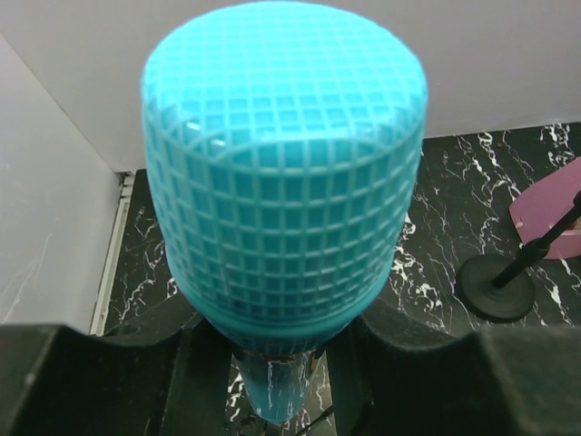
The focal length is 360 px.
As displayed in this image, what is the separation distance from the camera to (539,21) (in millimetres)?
539

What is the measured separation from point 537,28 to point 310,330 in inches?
27.25

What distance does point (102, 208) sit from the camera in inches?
27.84

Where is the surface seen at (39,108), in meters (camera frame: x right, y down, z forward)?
(-0.391, -0.180, 0.562)

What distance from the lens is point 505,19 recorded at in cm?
53.3

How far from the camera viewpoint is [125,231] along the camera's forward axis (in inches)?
26.81

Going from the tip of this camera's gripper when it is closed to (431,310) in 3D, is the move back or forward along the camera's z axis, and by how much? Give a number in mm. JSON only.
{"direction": "forward", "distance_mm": 394}

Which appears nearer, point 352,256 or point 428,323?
point 352,256

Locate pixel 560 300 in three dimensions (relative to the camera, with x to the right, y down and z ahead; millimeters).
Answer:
(418, 119, 530)

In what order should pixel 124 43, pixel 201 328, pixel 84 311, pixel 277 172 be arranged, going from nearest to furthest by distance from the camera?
pixel 277 172, pixel 201 328, pixel 124 43, pixel 84 311

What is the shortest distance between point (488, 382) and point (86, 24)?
25.04 inches

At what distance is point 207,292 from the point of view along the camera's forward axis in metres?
0.068

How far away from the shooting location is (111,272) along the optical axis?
639 mm

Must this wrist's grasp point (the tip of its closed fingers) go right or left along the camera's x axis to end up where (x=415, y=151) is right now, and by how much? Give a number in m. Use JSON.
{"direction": "right", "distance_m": 0.022}

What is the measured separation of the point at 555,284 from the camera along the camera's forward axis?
542mm

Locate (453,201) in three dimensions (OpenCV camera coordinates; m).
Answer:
(0.306, -0.036, 0.639)

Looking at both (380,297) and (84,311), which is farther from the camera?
(84,311)

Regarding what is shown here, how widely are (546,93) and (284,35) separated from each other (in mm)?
792

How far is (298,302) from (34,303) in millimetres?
585

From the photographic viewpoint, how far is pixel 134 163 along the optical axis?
2.468 ft

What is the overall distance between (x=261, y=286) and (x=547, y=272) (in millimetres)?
650

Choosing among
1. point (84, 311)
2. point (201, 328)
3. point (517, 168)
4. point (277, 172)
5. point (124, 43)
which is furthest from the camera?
point (517, 168)

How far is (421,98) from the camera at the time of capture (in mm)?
52

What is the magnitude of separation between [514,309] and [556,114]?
1.430ft

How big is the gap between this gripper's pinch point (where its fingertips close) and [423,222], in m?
0.535

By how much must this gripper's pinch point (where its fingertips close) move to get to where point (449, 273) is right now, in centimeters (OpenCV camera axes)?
(26.9, 6.7, 42.0)

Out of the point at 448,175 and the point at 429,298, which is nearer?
the point at 429,298
